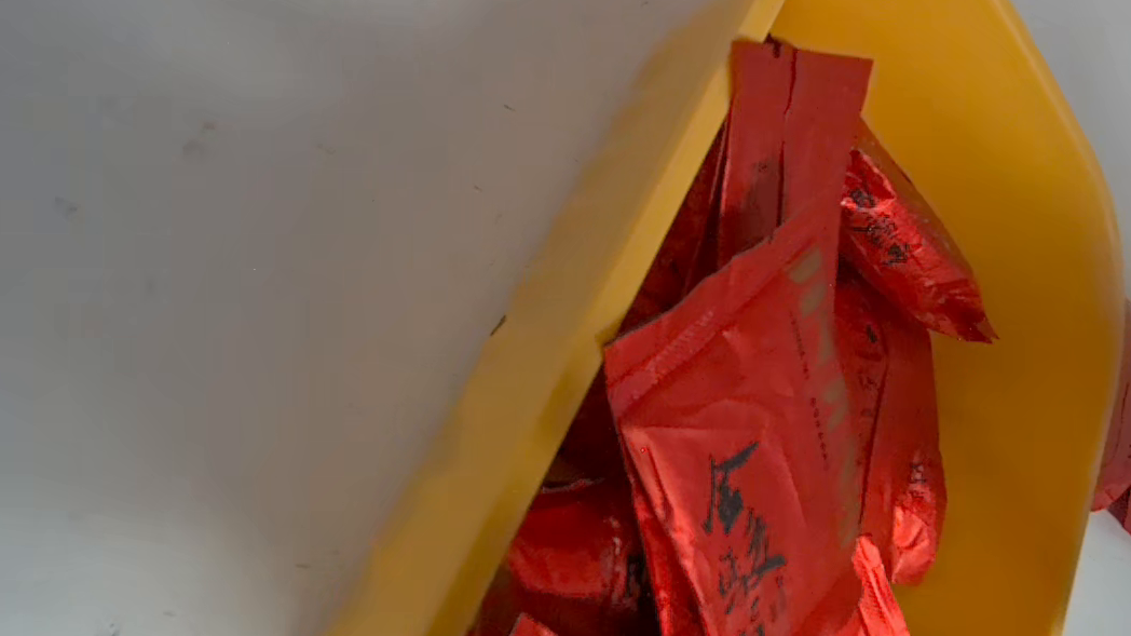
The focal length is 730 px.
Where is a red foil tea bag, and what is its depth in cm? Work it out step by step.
Pixel: (903, 252)
Edges: (866, 278), (940, 222)
Span in pixels = sqrt((940 - 866)^2 + (278 - 222)^2) = 93 px
Physical span ≈ 2.3 cm
Depth = focal length * physical span / span in pixels = 730 * 2.3 / 93 = 18.1 cm
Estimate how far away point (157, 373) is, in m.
0.13
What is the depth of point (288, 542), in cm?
14.5
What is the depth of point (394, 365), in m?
0.16
